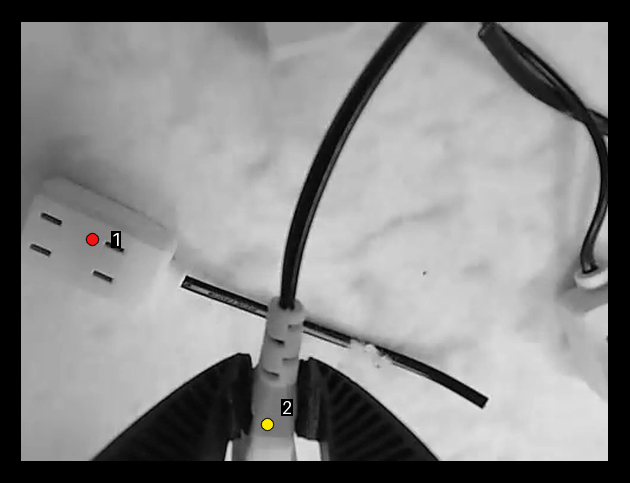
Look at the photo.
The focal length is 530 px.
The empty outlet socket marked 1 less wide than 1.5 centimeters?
no
